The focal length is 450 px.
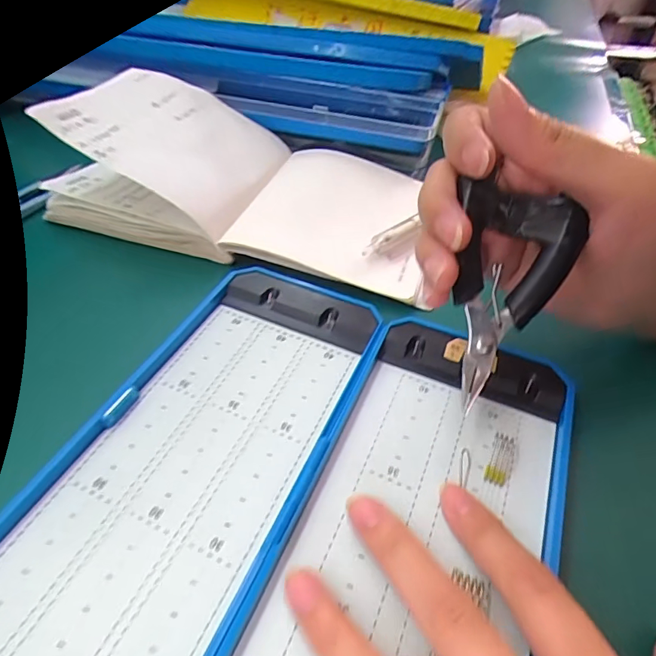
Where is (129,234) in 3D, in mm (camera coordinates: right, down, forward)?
(-121, -57, 275)

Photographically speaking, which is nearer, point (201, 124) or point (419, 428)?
point (419, 428)

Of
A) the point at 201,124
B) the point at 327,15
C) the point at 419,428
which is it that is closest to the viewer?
the point at 419,428

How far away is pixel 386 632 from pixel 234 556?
2.15 inches

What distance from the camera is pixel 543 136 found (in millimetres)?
149

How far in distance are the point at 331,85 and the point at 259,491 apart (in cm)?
30.2

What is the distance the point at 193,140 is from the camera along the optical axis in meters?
0.299

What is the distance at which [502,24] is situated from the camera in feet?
1.964

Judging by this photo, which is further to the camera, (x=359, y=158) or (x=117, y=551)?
(x=359, y=158)

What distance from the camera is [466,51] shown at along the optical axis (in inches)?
14.11

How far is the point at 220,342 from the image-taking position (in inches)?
8.71

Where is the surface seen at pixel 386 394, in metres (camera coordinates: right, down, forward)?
(0.026, 0.030, 0.204)

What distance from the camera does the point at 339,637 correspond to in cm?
12.6

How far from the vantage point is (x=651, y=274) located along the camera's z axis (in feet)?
0.538

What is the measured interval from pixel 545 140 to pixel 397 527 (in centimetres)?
13.7

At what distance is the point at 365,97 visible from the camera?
351mm

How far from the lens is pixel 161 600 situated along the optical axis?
0.475 feet

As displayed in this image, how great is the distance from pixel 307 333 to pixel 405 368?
5.1 centimetres

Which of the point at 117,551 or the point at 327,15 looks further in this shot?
the point at 327,15

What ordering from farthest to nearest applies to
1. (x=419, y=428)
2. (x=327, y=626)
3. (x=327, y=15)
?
(x=327, y=15)
(x=419, y=428)
(x=327, y=626)

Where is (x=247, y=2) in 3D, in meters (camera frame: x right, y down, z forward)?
(-0.095, -0.380, 0.529)

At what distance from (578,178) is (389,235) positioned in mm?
120

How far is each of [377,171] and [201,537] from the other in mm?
268
